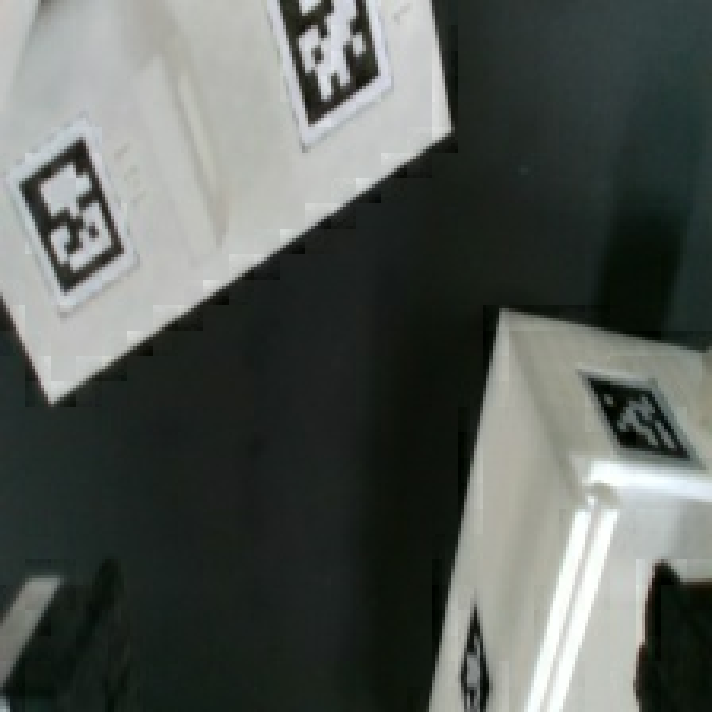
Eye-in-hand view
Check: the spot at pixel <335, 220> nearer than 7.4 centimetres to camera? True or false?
false
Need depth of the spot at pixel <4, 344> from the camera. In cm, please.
In this image, the depth of the spot at pixel <4, 344> is roughly 15.8 centimetres.
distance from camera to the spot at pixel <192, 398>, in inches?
In this image, the depth of the spot at pixel <192, 398> is roughly 6.5 inches.
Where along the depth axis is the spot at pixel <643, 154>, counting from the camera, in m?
The spot at pixel <643, 154> appears at a camera distance of 0.150 metres.
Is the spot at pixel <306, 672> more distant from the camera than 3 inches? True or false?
true
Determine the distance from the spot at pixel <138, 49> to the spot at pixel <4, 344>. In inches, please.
The actual distance between the spot at pixel <138, 49> and the spot at pixel <4, 344> is close to 3.1 inches.
